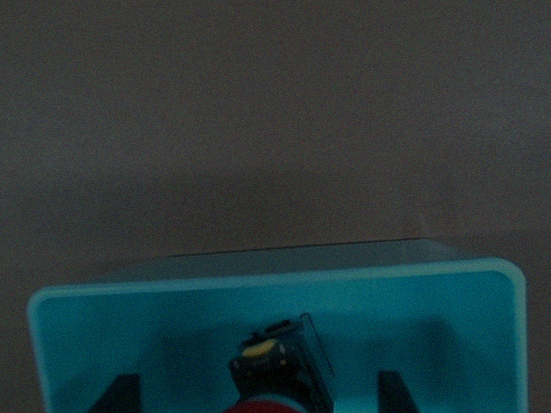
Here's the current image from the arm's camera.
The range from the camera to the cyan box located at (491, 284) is 13.5 centimeters.
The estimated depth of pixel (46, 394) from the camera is 13.6 centimeters.
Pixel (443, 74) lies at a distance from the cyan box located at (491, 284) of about 9.2 centimeters.
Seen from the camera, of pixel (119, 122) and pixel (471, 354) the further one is pixel (119, 122).
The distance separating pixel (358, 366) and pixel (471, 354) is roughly 5.8 centimeters.
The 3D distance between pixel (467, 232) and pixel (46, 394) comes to 16.8 centimeters.
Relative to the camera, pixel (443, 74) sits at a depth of 18.2 centimeters.
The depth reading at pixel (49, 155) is 20.7 centimeters.
